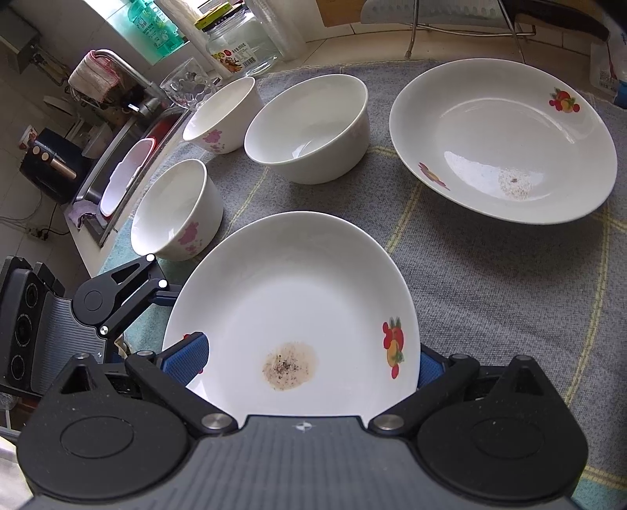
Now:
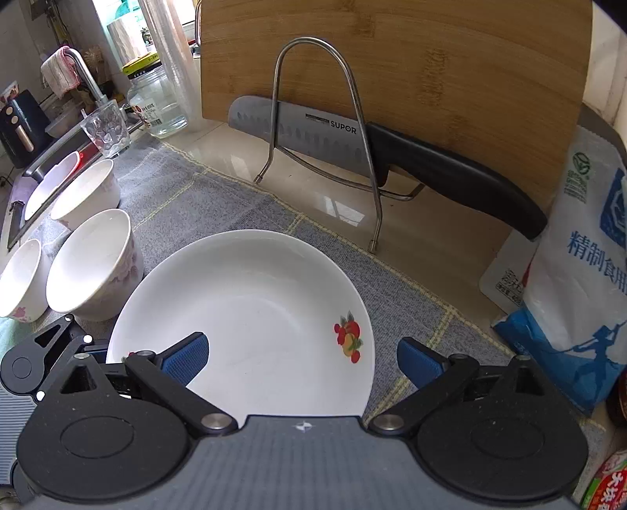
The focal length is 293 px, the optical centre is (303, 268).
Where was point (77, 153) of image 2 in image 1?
[145, 139]
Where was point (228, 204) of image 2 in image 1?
[396, 73]
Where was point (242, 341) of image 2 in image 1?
[498, 130]
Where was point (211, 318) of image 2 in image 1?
[462, 126]
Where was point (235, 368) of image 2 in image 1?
[508, 148]
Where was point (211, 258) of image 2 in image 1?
[438, 85]
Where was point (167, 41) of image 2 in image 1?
out of view
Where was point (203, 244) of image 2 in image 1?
[426, 75]
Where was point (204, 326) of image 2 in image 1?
[460, 133]
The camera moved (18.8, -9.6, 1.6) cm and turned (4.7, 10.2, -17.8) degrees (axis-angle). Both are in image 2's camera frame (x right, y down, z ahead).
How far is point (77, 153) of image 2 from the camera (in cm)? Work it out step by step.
Match in image 1: (145, 139)
Lens distortion: too large to triangulate
Depth by eye: about 52.4 cm
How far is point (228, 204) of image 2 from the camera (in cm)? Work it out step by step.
Match in image 1: (396, 73)
Lens distortion: too large to triangulate
Depth by eye: about 28.0 cm
